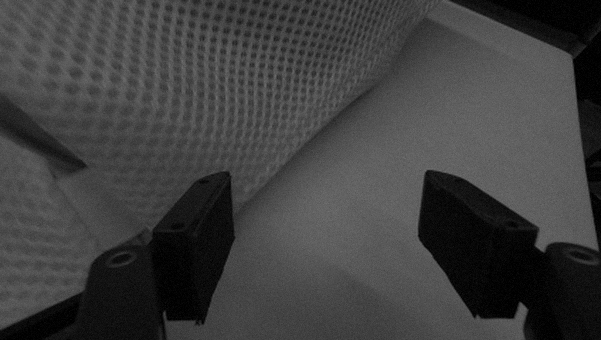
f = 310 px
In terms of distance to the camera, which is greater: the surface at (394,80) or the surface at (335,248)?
surface at (394,80)

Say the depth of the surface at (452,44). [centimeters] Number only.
32.0

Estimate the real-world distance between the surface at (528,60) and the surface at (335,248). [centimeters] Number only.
34.8

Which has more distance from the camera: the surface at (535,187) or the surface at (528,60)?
surface at (528,60)

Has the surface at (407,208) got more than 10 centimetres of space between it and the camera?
Yes

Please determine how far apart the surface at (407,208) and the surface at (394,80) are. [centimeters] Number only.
12.7

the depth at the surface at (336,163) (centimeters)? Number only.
17.7

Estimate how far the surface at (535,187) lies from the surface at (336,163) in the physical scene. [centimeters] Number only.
13.8

